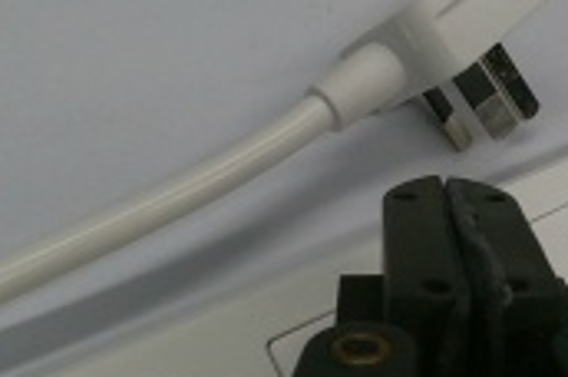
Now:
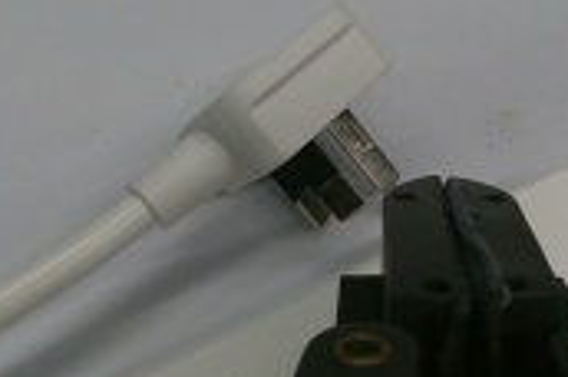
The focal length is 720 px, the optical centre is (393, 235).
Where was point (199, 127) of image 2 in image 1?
[378, 37]
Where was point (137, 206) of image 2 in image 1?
[318, 107]
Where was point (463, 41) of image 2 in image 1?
out of view
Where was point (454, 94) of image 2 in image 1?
out of view
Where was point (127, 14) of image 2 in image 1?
out of view
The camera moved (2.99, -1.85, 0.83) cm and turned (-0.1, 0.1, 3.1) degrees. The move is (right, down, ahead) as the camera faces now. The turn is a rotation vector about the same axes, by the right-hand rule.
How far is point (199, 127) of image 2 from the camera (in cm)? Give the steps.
Match in image 1: (378, 37)
Lens distortion: small
With the camera's turn undone = (378, 37) rotated by (0.1, -0.1, -3.1) degrees = (366, 37)
Parallax in x = 366 - 199 = 167 px
Pixels from centre = 366 - 393 = -27 px
Depth = (focal length × move right - pixels from centre × move ahead) / parallax = (720 × 2.99 - (-27) × 0.83) / 167 = (2152.8 - (-22.41)) / 167 = 2175.21 / 167 = 13.0 cm
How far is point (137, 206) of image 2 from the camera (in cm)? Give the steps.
Match in image 1: (318, 107)
Lens distortion: small
With the camera's turn undone = (318, 107) rotated by (0.1, -0.1, -3.1) degrees = (310, 110)
Parallax in x = 310 - 137 = 173 px
Pixels from centre = 310 - 393 = -83 px
Depth = (focal length × move right - pixels from centre × move ahead) / parallax = (720 × 2.99 - (-83) × 0.83) / 173 = (2152.8 - (-68.89)) / 173 = 2221.69 / 173 = 12.8 cm
